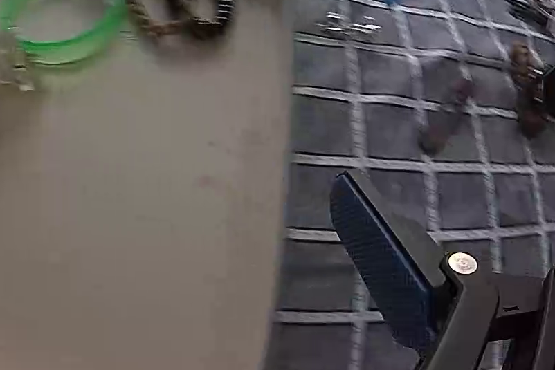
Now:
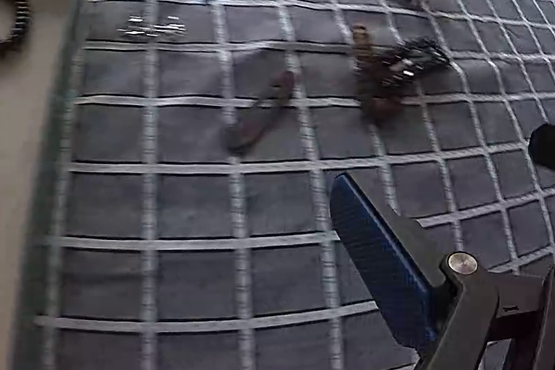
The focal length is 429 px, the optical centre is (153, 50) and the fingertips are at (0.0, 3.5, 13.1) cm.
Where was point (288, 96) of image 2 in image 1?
[464, 103]
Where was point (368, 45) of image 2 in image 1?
[526, 64]
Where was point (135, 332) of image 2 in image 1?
[348, 322]
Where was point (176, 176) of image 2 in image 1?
[382, 171]
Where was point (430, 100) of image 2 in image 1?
out of view
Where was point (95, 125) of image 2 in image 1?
[302, 117]
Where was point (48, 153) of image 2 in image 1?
[290, 142]
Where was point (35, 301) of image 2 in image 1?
[278, 294]
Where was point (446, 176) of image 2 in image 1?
out of view
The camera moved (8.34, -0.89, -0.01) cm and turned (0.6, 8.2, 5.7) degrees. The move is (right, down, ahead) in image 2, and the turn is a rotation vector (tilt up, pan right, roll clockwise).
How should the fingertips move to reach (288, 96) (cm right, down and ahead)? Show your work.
Match in image 1: (464, 103)
Lens distortion: too large to triangulate
Depth ~ 23.5 cm
Right of the camera ~ 7.8 cm
Down from the camera ~ 2.6 cm
Offset = (right, down, depth) - fingertips = (7.8, 2.6, 23.5) - (0.0, 3.5, 13.1) = (7.8, -0.9, 10.4) cm
Between the fingers? no
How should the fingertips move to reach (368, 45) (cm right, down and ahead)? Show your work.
Match in image 1: (526, 64)
Lens distortion: too large to triangulate
Depth ~ 23.7 cm
Right of the camera ~ 13.1 cm
Down from the camera ~ -0.3 cm
Offset = (right, down, depth) - fingertips = (13.1, -0.3, 23.7) - (0.0, 3.5, 13.1) = (13.1, -3.8, 10.6) cm
Between the fingers? no
